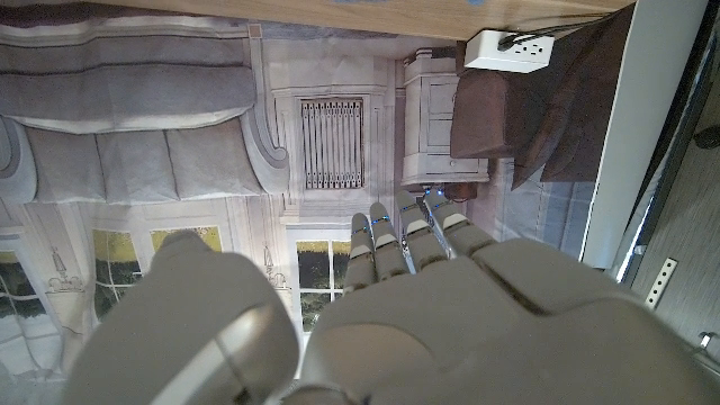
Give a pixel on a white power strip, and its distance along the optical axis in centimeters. [512, 50], 48.4 centimeters
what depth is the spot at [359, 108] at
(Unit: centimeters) 56.6
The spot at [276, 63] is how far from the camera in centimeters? 54.4
